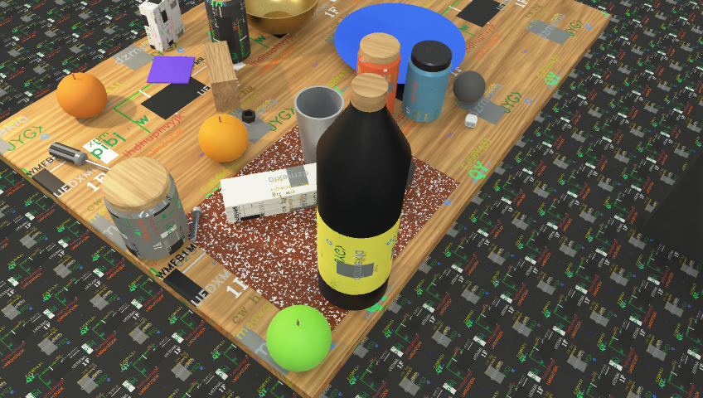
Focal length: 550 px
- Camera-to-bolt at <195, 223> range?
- The z-distance from the camera to the bolt at <195, 223> is 0.72 m.
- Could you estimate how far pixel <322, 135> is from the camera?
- Along the camera's viewing axis, pixel <322, 135> is 0.51 m out.
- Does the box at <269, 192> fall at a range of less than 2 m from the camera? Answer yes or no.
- Yes
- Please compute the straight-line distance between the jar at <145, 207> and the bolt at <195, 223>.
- A string stretched from the jar at <145, 207> to the bolt at <195, 223> would measure 0.11 m.
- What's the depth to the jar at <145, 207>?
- The depth of the jar at <145, 207> is 0.62 m.
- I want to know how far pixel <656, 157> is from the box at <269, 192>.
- Pixel <656, 157> and the box at <269, 192> are 1.72 m apart.
